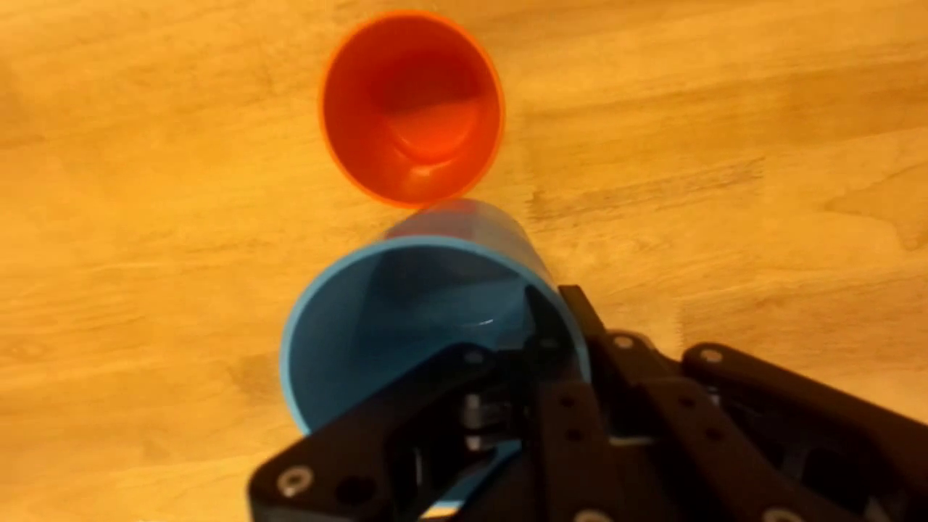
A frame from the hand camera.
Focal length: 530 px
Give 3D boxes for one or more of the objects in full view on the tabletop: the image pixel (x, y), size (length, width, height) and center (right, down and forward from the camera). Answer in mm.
- orange plastic cup: [412, 112]; [79, 78, 80]; [-20, -73, 263] mm

